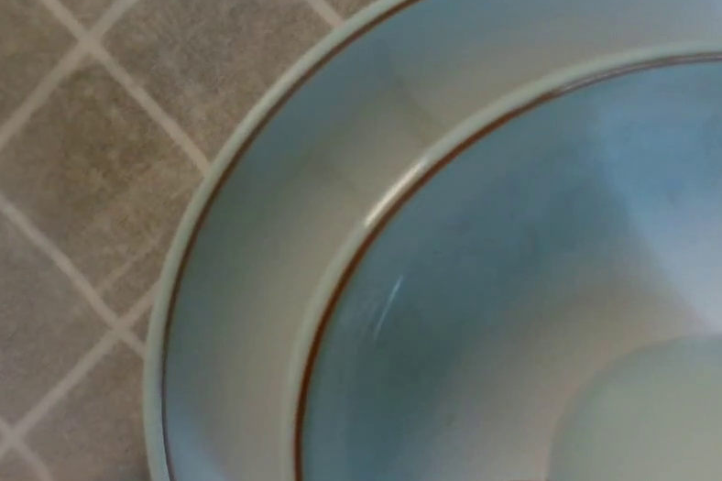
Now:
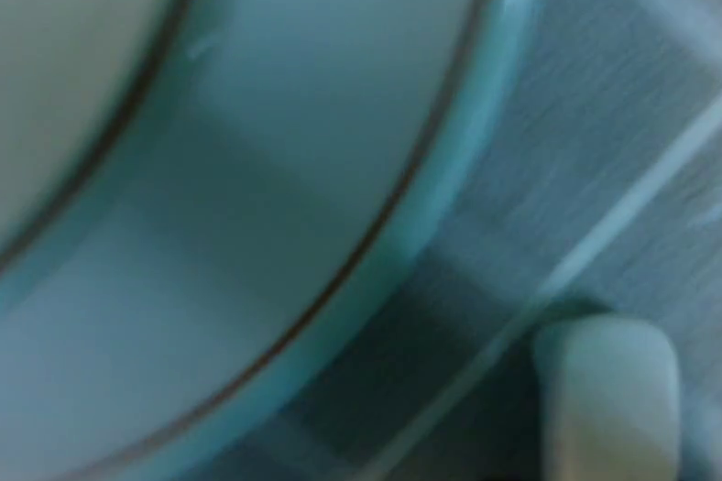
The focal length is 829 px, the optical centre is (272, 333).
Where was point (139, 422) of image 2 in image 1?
out of view
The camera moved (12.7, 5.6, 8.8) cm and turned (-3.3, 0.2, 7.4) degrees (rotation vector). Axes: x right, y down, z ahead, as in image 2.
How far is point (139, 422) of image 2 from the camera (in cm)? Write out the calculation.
Match in image 1: out of view, so can't triangulate
Depth by eye ≈ 10.1 cm
